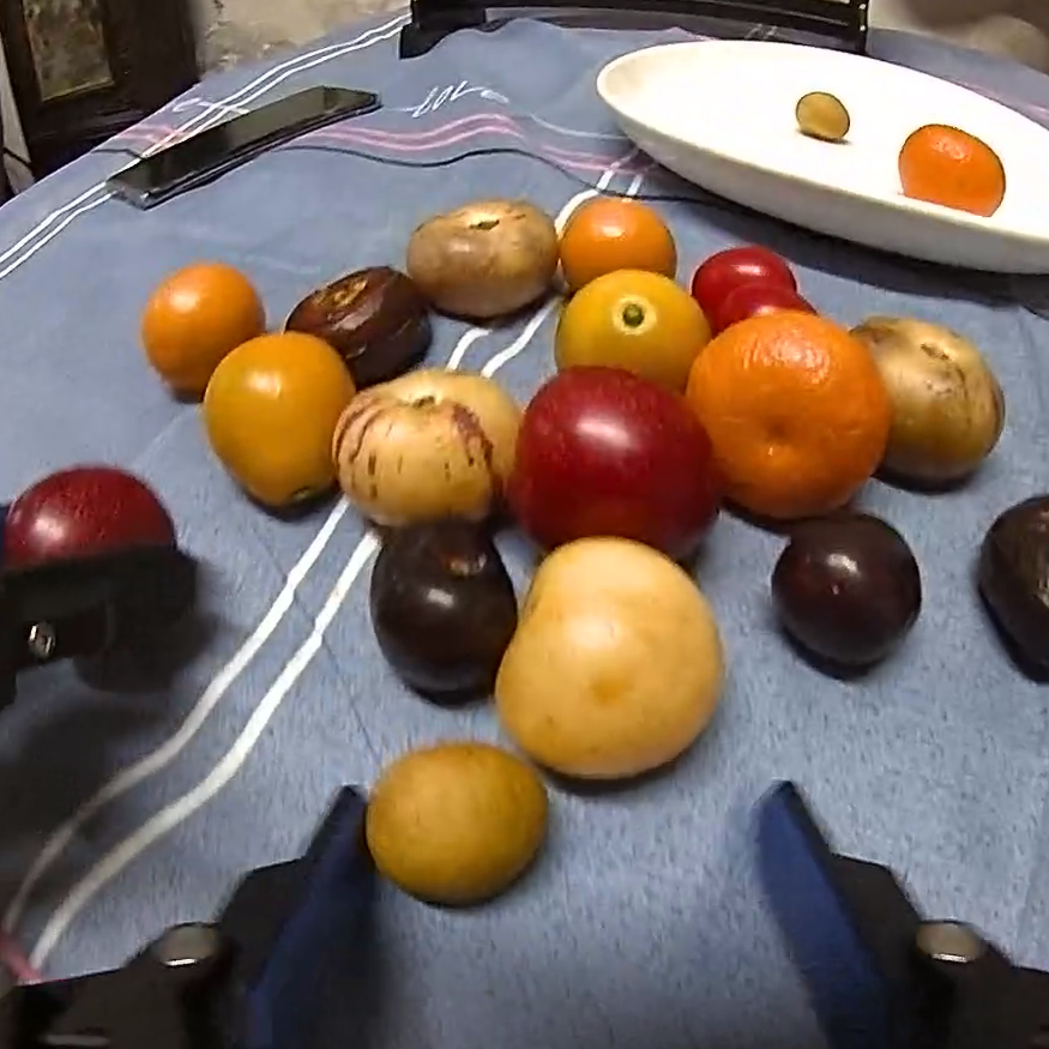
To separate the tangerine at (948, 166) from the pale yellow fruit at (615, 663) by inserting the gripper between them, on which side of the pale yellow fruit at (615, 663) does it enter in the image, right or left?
right

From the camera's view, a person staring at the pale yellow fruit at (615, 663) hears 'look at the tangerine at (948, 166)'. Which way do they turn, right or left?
right

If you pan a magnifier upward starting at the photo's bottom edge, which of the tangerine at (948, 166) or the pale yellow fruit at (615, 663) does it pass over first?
the pale yellow fruit

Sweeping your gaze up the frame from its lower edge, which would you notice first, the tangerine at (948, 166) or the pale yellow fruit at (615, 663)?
the pale yellow fruit

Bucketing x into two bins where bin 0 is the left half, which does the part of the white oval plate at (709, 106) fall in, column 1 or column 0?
column 1

